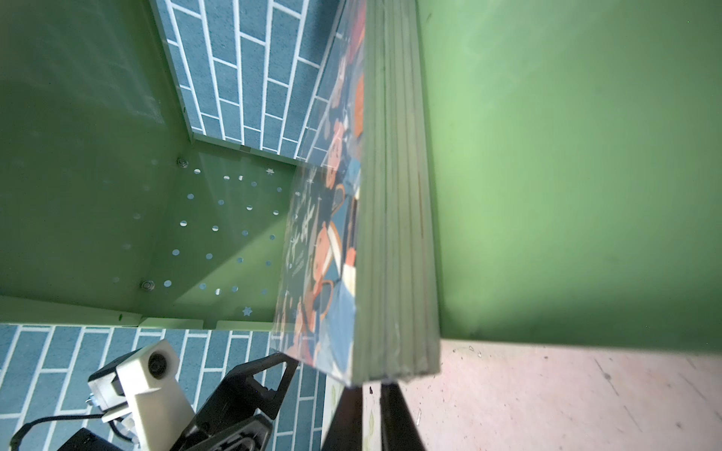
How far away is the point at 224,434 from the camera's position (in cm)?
17.0

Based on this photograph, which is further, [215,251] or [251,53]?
[251,53]

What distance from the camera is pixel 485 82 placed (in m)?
0.06

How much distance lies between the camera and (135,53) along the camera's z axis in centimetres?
18.8

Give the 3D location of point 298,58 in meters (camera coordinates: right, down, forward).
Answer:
(-0.108, -0.260, 0.397)

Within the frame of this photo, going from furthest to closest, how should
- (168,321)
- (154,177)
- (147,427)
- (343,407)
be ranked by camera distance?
(154,177)
(168,321)
(147,427)
(343,407)

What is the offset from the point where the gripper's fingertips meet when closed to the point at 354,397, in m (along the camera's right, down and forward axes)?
(-0.003, -0.005, -0.017)

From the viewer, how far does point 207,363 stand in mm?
537

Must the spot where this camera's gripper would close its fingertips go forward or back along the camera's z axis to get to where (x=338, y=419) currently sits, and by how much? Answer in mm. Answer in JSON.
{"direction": "back", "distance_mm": 26}

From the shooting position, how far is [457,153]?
73 mm

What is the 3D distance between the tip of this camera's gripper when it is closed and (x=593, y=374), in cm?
13.7

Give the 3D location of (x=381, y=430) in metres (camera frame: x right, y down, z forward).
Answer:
(0.004, 0.050, 0.070)

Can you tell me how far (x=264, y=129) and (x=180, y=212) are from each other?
354mm

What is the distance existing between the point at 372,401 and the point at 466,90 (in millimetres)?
382

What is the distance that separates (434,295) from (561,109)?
4.9 cm

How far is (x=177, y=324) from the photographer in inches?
9.37

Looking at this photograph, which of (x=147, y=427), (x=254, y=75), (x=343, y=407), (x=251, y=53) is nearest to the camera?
(x=343, y=407)

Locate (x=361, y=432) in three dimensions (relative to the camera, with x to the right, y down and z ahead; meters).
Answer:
(-0.001, 0.050, 0.069)

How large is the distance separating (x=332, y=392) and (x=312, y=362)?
49.4cm

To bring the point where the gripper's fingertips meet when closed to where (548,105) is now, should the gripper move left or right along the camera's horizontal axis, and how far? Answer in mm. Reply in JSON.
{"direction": "right", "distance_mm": 35}

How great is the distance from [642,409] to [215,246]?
13.52 inches

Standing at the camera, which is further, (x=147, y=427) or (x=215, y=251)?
(x=215, y=251)

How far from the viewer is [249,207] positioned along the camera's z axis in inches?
12.00

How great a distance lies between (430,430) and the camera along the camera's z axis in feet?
0.81

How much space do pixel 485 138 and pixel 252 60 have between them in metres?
0.47

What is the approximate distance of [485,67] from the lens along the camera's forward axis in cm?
6.5

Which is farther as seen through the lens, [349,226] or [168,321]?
[168,321]
